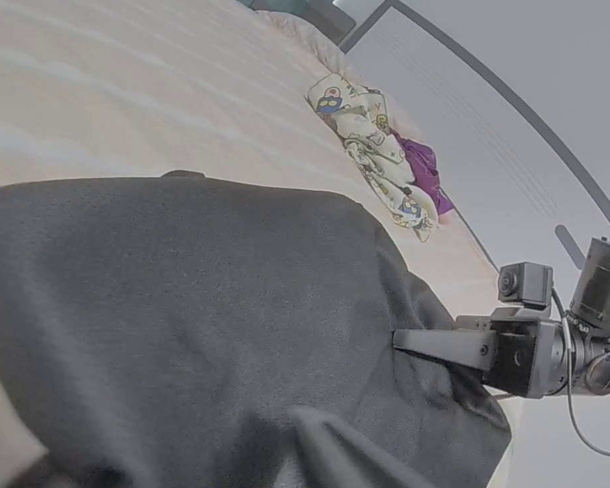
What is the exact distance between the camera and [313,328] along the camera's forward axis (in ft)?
0.481

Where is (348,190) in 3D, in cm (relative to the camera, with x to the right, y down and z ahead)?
(5.2, -6.3, 41.7)

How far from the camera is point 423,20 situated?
1347 mm

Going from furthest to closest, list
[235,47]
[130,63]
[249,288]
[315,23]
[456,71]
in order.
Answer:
[315,23] → [456,71] → [235,47] → [130,63] → [249,288]

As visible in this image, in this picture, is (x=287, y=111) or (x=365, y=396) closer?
(x=365, y=396)

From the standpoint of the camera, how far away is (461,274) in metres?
0.683

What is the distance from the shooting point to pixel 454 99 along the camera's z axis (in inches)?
49.91

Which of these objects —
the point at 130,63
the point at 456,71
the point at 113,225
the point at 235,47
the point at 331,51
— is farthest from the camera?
the point at 456,71

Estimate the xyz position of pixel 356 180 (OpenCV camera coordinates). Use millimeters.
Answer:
(71, -86, 478)

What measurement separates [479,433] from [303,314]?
185mm

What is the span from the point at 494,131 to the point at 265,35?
2.823 feet

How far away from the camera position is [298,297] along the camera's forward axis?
0.148 metres

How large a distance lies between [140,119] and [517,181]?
1260 millimetres

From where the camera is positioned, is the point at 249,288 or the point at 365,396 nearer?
the point at 249,288

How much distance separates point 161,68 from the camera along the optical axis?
257 millimetres

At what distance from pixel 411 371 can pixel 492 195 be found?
116.1 centimetres

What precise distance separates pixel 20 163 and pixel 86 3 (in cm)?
24.9

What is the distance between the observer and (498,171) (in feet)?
3.842

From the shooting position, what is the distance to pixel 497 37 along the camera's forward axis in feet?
3.907

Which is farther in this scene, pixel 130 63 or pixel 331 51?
pixel 331 51

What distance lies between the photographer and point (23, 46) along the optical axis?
142 mm

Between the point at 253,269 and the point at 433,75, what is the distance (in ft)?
4.804

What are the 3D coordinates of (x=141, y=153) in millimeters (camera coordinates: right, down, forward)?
(-87, -50, 170)
